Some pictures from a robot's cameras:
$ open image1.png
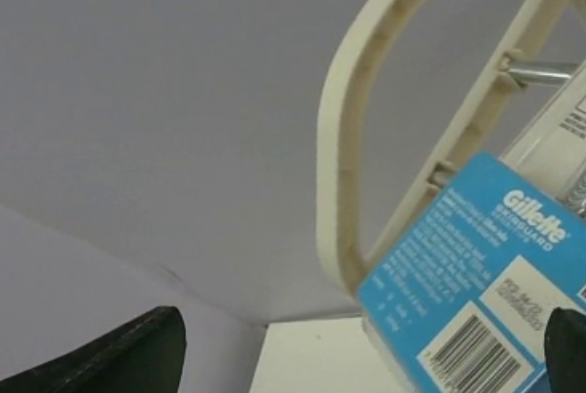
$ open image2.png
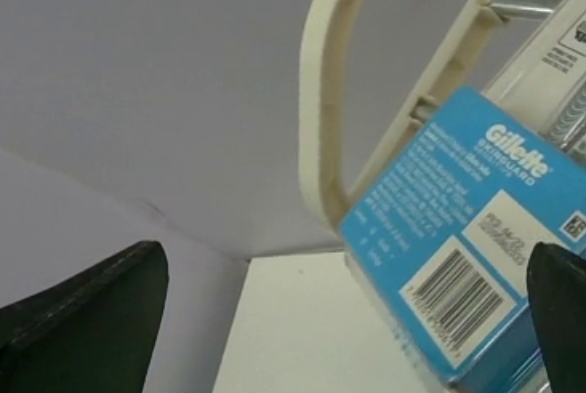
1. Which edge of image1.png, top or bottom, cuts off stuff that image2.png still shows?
bottom
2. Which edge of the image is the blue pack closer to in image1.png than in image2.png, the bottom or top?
bottom
